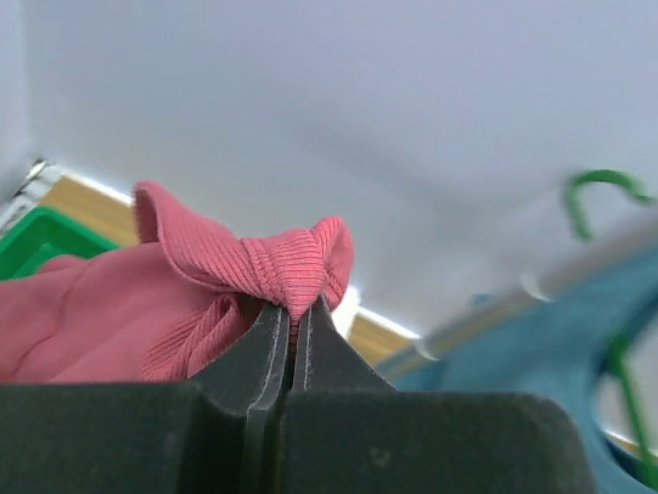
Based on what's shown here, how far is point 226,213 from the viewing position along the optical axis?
638 mm

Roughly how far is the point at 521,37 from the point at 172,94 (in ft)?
1.137

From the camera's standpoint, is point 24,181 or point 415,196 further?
point 24,181

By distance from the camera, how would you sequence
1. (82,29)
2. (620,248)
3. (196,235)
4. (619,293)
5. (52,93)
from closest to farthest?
(196,235) < (620,248) < (619,293) < (82,29) < (52,93)

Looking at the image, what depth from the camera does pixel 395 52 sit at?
0.410 m

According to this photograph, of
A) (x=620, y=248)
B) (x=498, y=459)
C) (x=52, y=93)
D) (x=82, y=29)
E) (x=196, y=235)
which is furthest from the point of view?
(x=52, y=93)

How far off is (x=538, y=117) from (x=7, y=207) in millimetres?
613

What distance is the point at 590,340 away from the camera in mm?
399

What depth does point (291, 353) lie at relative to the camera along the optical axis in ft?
0.319

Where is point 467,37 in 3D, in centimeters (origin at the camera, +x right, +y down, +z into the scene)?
(11.3, -17.1, 38.4)

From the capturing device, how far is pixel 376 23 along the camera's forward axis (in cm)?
39.4

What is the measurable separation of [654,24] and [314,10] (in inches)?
10.17

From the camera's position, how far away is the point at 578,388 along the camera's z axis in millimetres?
403

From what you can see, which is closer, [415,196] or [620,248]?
[620,248]

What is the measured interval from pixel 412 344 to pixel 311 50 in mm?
281

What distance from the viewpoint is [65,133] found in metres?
0.596

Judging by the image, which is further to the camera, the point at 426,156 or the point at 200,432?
the point at 426,156

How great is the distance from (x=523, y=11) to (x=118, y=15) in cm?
36.3

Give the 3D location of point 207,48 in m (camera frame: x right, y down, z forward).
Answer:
(-0.117, -0.191, 0.450)

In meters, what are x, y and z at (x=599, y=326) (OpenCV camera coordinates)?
(0.222, 0.066, 0.394)

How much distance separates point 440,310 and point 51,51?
1.912 ft

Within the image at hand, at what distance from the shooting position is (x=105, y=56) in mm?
487

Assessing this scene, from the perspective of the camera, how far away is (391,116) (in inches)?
18.12
